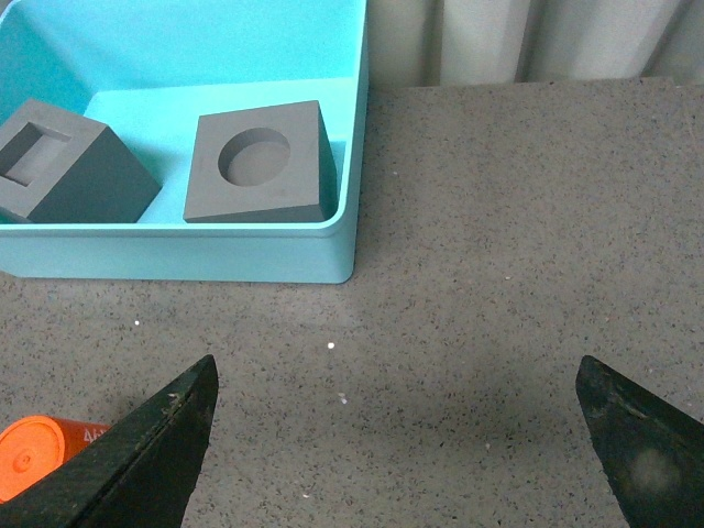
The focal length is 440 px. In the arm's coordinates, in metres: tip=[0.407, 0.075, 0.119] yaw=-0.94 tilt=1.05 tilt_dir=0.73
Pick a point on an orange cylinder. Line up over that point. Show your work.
Orange cylinder: at (40, 442)
Where the gripper would land: (414, 464)
Error right in the image ≈ -0.195 m
Error up in the image ≈ 0.001 m
Image right, in the arm's axes = (cos(yaw), sin(yaw)) = (cos(-0.94), sin(-0.94)) = (0.590, -0.808)
Image up, in the arm's axes = (-sin(yaw), cos(yaw)) = (0.808, 0.590)
Move = error right · image right + error up · image up = -0.195 · (0.590, -0.808) + 0.001 · (0.808, 0.590) = (-0.114, 0.158) m
Target = tip + move = (0.407, 0.075) + (-0.114, 0.158) = (0.293, 0.233) m
Length of the move = √((-0.114)² + 0.158²) = 0.195 m
Lined up already (within 0.02 m)? 0.195 ≥ 0.02, so no
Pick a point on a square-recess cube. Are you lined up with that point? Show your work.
Square-recess cube: at (69, 171)
Where the gripper would land: (414, 464)
Error right in the image ≈ -0.234 m
Error up in the image ≈ 0.183 m
Image right, in the arm's axes = (cos(yaw), sin(yaw)) = (cos(-0.94), sin(-0.94)) = (0.590, -0.808)
Image up, in the arm's axes = (-sin(yaw), cos(yaw)) = (0.808, 0.590)
Move = error right · image right + error up · image up = -0.234 · (0.590, -0.808) + 0.183 · (0.808, 0.590) = (0.010, 0.297) m
Target = tip + move = (0.407, 0.075) + (0.010, 0.297) = (0.417, 0.372) m
Length of the move = √(0.010² + 0.297²) = 0.297 m
Lined up (within 0.02 m)? 0.297 ≥ 0.02, so no
